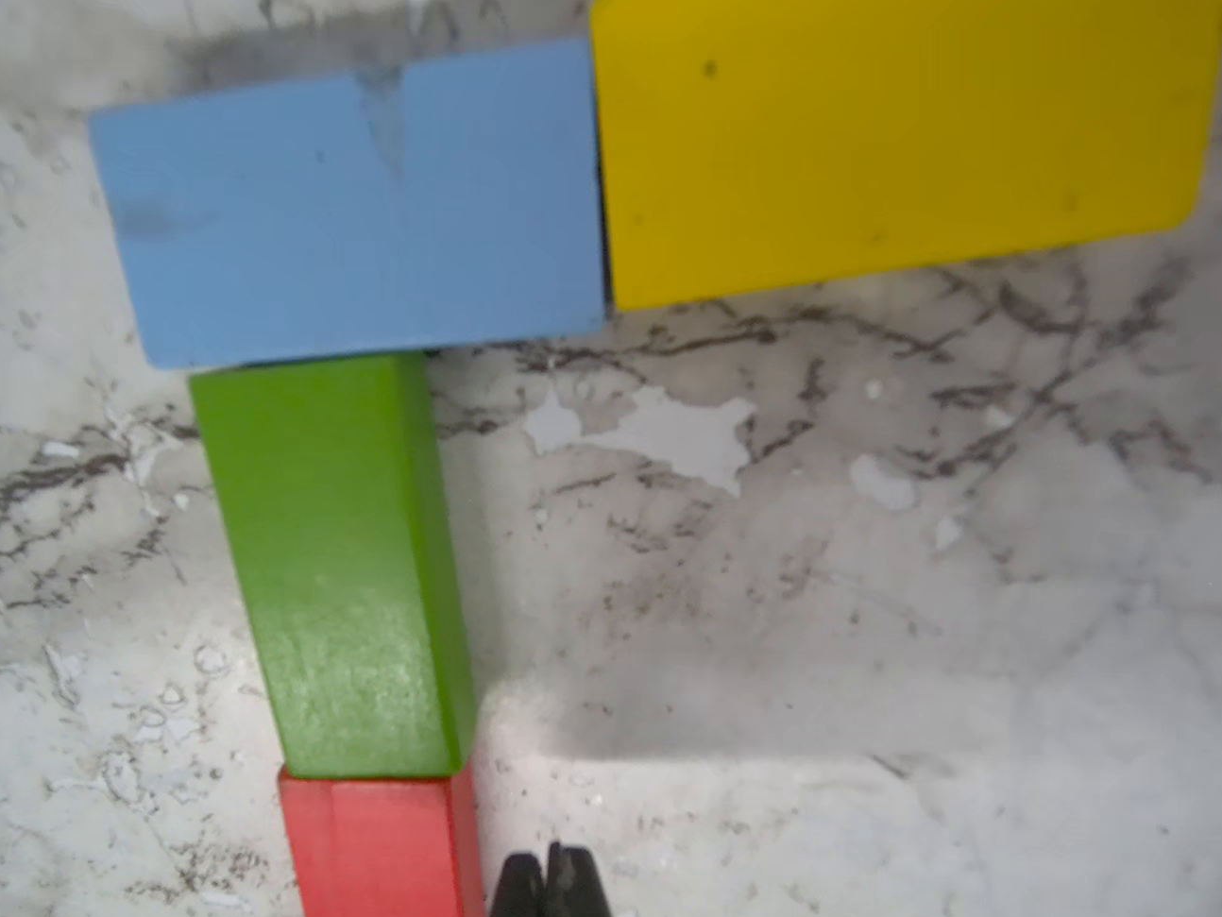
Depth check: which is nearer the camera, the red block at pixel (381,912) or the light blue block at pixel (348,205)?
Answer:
light blue block
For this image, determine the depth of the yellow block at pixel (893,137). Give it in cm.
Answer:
6.6
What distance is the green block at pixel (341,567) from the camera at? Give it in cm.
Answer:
9.0
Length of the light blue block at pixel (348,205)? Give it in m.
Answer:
0.060
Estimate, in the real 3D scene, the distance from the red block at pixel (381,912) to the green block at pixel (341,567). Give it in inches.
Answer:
2.4
